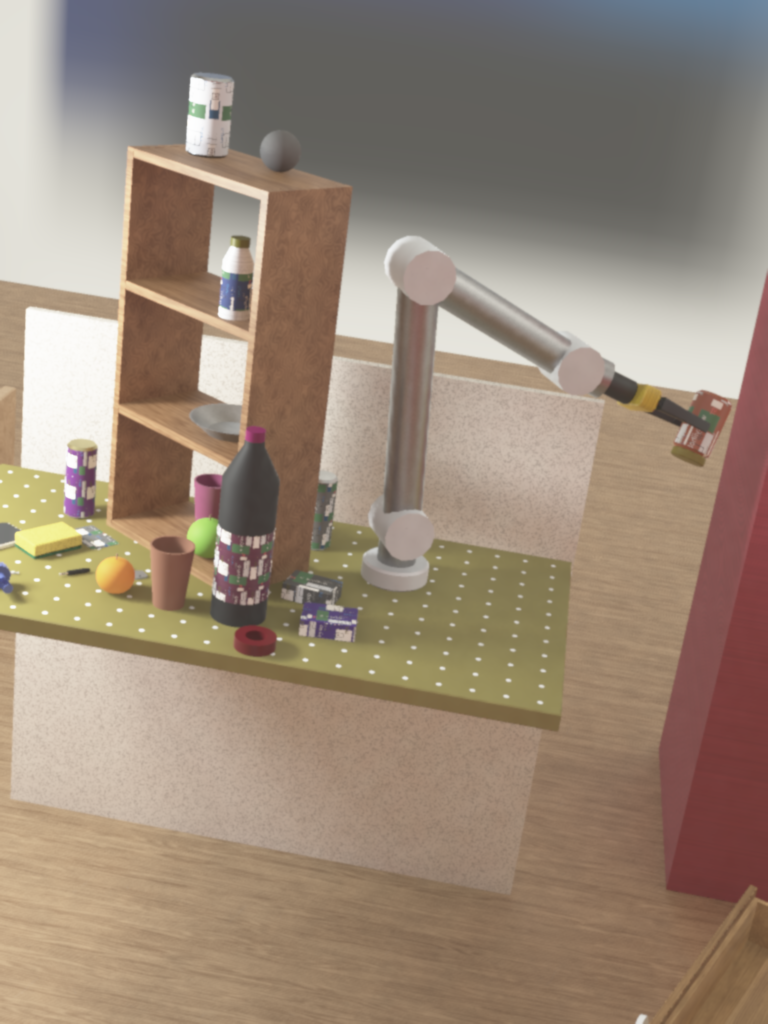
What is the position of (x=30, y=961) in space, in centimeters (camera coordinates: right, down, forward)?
(-65.9, 83.8, 276.2)

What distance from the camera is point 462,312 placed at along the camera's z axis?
2358mm

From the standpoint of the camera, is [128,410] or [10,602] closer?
[10,602]

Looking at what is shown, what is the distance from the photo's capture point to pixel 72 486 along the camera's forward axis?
256.6 cm

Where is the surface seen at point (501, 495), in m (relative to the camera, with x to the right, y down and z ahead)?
(0.222, -0.031, 2.804)

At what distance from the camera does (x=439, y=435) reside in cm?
277.8

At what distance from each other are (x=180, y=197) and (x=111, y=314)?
4416 mm

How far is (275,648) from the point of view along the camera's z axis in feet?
7.346

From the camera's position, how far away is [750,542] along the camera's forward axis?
113.94 inches

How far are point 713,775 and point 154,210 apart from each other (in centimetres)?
163.7

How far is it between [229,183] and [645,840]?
190.3 cm

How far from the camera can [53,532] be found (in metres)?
2.468

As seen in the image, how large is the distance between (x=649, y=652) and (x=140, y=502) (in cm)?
208.3

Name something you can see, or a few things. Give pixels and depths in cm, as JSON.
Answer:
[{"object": "jar", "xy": [696, 439], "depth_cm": 256.7}, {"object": "bottle", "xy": [245, 535], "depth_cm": 223.4}]

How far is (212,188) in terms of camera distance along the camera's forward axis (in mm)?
2474

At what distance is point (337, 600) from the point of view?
95.32 inches

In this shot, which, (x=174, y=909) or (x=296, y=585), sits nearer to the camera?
(x=296, y=585)

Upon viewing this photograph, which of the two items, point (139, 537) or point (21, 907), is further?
point (21, 907)
